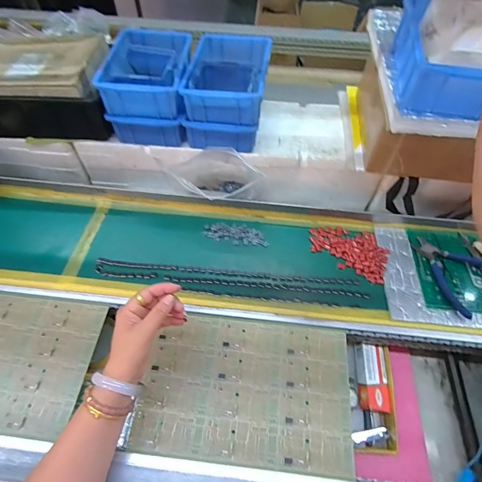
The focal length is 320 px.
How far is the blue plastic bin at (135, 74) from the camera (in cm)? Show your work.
Edges: (94, 76), (183, 75)
True size ≈ 15.9 cm
Apparent size = √((183 - 94)² + (76 - 75)²) = 89 px
Distance = focal length × true size / apparent size = 320 × 15.9 / 89 = 57.2 cm
